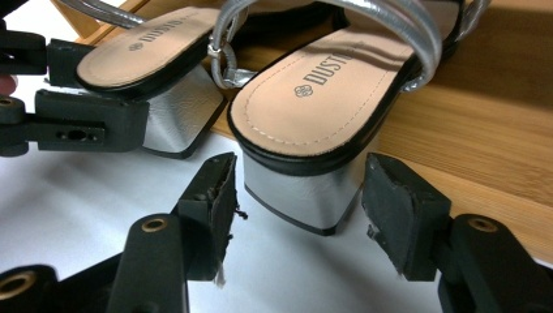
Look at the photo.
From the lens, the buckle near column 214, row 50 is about 14.8 cm away.
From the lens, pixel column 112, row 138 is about 12.1 cm away.
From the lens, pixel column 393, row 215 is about 7.9 cm away.
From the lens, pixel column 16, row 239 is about 16.2 cm away.
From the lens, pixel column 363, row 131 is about 9.3 cm away.
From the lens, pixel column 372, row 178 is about 9.0 cm away.
